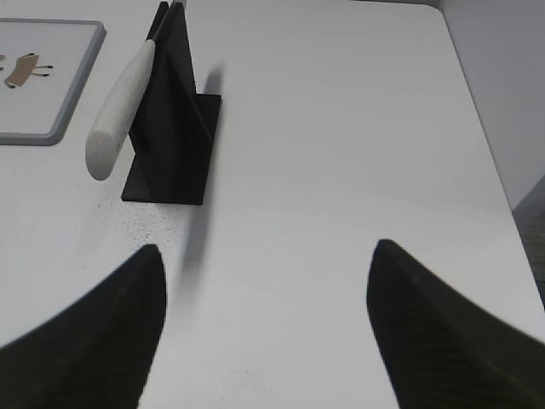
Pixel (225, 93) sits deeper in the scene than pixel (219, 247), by 12 centimeters.
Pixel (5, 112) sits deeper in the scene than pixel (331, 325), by 12 centimeters.
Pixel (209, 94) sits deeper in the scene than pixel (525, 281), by 13 centimeters.
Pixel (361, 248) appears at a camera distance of 38 centimeters.
